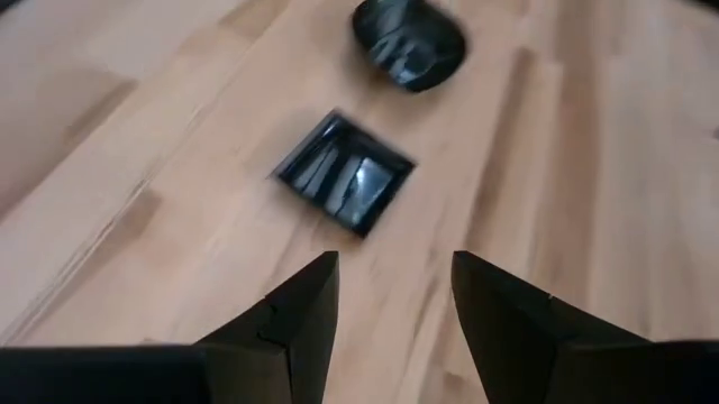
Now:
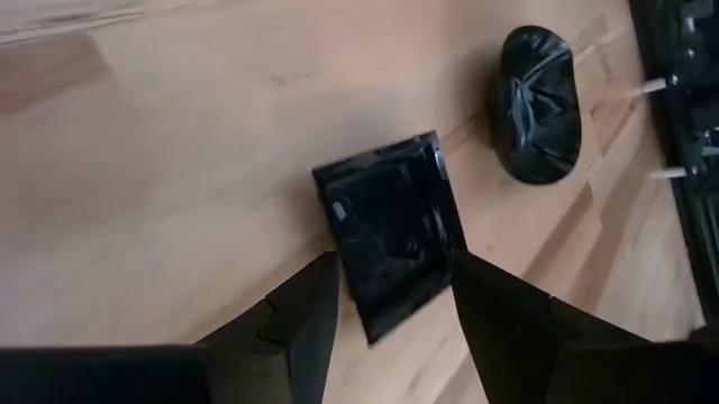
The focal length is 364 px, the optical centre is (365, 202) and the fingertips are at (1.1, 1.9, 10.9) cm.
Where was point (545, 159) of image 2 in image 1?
[436, 67]
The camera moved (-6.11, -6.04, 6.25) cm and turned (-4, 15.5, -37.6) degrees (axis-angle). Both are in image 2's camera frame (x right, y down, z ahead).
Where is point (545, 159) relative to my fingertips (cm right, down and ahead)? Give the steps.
Match in image 1: (436, 67)
Lens distortion: small
Corrected for the turn = (436, 67) rotated by (4, -15.5, 37.6) degrees = (418, 86)
Disparity in x = 418 - 545 = -127 px
Pixels from centre = 418 - 365 = 53 px
Depth = (focal length × move right - pixels from centre × move ahead) / disparity = (364 × (-6.11) - 53 × 6.25) / (-127) = (-2224.04 - 331.25) / (-127) = -2555.29 / (-127) = 20.1 cm
Right of the camera = (x - centre x) × depth / focal length = (545 - 365) × 20.1 / 364 = 9.9 cm
Down from the camera = (y - centre y) × depth / focal length = (159 - 202) × 20.1 / 364 = -2.4 cm
From the fingertips = (right, down, depth) - fingertips = (9.9, -2.4, 20.1) - (1.1, 1.9, 10.9) = (8.8, -4.3, 9.2) cm
Between the fingers? no
